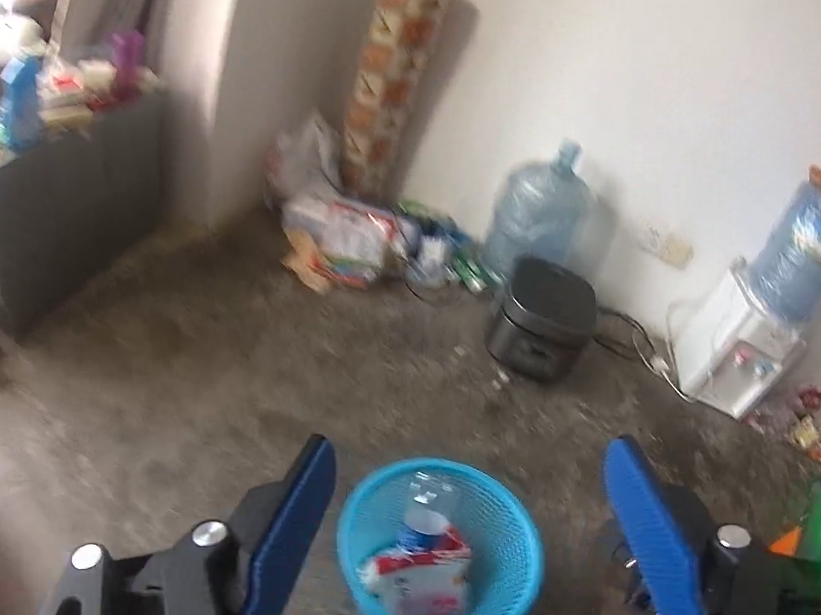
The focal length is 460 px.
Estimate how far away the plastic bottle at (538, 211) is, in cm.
128.7
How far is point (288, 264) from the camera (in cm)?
115.1
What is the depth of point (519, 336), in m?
1.06
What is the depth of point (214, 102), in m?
0.92
